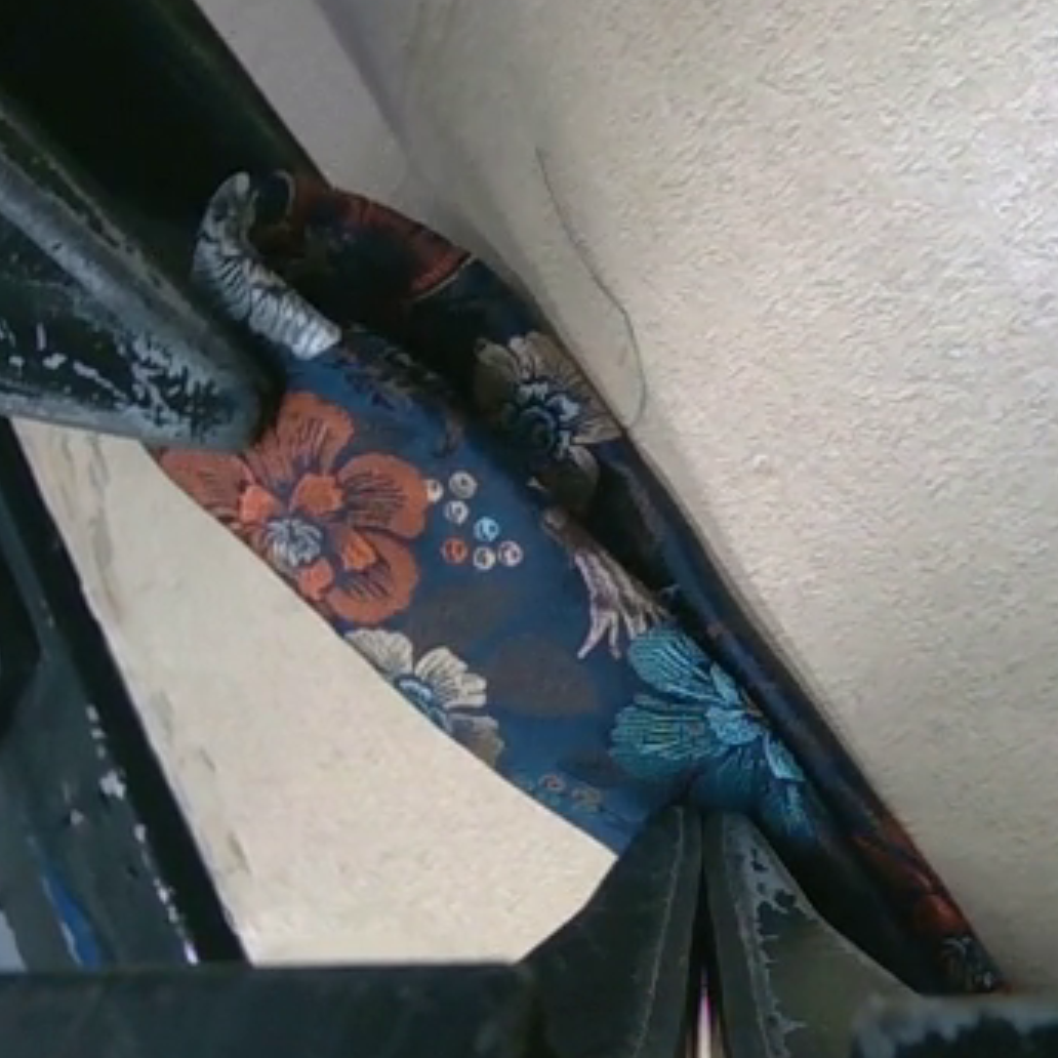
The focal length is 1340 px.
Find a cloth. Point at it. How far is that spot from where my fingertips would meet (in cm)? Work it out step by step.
Where the fingertips would meet: at (707, 838), depth ≈ 14.6 cm
Cloth: at (447, 499), depth ≈ 14.4 cm
Forward = object depth − fingertip depth = 14.4 − 14.6 = -0.2 cm
Right of the fingertips ≈ -2.8 cm
Down from the fingertips ≈ -3.7 cm
Distance = √(forward² + right² + down²) = √((-0.2)² + (-2.8)² + (-3.7)²) = 4.6 cm
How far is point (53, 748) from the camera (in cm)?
32.3
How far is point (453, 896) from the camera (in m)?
0.209
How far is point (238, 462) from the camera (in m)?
0.145
